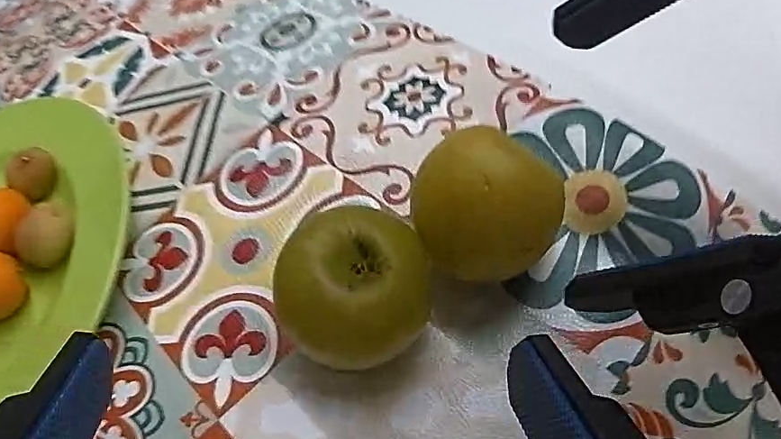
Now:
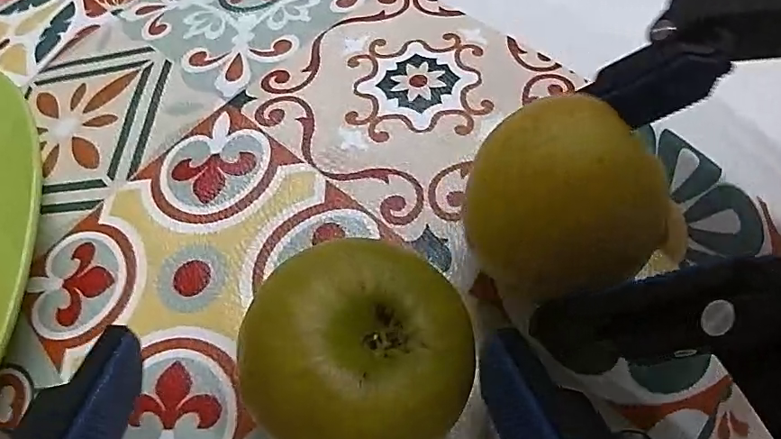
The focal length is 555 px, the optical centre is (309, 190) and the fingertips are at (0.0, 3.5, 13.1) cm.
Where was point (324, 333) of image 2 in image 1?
[324, 263]
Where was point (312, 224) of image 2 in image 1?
[332, 208]
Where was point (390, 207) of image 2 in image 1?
[390, 192]
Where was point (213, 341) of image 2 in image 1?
[261, 293]
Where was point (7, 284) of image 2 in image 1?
[105, 265]
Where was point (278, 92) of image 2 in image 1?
[308, 112]
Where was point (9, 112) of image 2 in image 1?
[100, 137]
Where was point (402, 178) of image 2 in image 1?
[400, 171]
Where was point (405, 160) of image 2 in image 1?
[402, 158]
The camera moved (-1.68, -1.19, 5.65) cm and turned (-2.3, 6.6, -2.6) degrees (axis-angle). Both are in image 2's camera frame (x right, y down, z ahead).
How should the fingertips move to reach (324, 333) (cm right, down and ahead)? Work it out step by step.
In image 1: (324, 263)
Lens distortion: small
Corrected for the turn = (324, 263) rotated by (2.3, -6.6, 2.6) degrees = (257, 240)
Shift in y = 240 - 333 = -93 px
Pixels from centre = 240 - 190 = 50 px
Depth = (focal length * move down - pixels from centre * move ahead) / shift = (555 * (-1.19) - 50 * 5.65) / (-93) = (-660.45 - 282.5) / (-93) = -942.95 / (-93) = 10.1 cm
Right of the camera = (x - centre x) * depth / focal length = (324 - 309) * 10.1 / 555 = 0.3 cm
Down from the camera = (y - centre y) * depth / focal length = (333 - 190) * 10.1 / 555 = 2.6 cm
Offset = (right, down, depth) - fingertips = (0.3, 2.6, 10.1) - (0.0, 3.5, 13.1) = (0.3, -0.9, -3.0) cm
Would the fingertips close on that exact spot? maybe
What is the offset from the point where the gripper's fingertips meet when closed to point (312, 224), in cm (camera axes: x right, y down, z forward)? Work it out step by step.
In image 1: (332, 208)
Lens distortion: small
Corrected for the turn = (332, 208) rotated by (2.3, -6.6, 2.6) degrees = (268, 185)
Shift in x = 268 - 312 = -44 px
Pixels from centre = 268 - 309 = -41 px
Depth = (focal length * move right - pixels from centre * move ahead) / shift = (555 * (-1.68) - (-41) * 5.65) / (-44) = (-932.4 - (-231.65)) / (-44) = -700.75 / (-44) = 15.9 cm
Right of the camera = (x - centre x) * depth / focal length = (312 - 309) * 15.9 / 555 = 0.1 cm
Down from the camera = (y - centre y) * depth / focal length = (224 - 190) * 15.9 / 555 = 1.0 cm
Offset = (right, down, depth) - fingertips = (0.1, 1.0, 15.9) - (0.0, 3.5, 13.1) = (0.1, -2.5, 2.8) cm
Would the fingertips close on that exact spot? no
